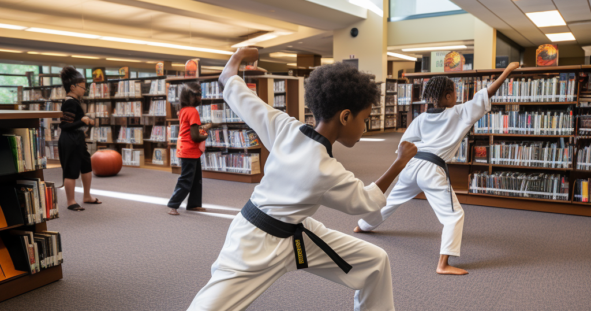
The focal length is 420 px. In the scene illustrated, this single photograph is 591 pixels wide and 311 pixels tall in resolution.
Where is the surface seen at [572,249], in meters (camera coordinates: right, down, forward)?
(2.35, 0.80, 3.57)

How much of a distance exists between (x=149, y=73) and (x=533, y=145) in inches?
568

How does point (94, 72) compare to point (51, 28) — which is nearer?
point (94, 72)

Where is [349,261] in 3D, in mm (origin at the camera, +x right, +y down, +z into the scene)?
(231, 454, 1797)

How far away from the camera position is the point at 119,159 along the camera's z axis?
7535 millimetres

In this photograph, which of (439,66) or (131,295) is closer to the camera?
(131,295)

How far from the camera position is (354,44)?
14.6 metres

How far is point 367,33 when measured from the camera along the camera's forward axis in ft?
47.0

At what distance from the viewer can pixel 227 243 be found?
167cm

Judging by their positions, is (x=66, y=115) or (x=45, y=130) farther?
(x=45, y=130)

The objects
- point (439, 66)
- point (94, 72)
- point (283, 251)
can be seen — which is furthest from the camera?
point (94, 72)

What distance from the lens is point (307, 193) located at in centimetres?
151

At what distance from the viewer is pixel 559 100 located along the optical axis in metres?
4.75

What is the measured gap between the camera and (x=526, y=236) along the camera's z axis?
13.0 ft

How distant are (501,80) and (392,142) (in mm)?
9216

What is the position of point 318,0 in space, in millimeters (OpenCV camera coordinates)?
(644, -4362, 11852)

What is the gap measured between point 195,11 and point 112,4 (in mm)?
2218

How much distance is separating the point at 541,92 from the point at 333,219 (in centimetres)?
283

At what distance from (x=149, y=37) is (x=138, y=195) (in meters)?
9.57

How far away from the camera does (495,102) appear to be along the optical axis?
5117 mm

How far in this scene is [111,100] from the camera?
944 centimetres

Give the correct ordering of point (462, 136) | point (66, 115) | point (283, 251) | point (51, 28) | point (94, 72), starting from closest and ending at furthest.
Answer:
point (283, 251)
point (462, 136)
point (66, 115)
point (94, 72)
point (51, 28)

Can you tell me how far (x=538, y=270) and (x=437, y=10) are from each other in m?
12.2
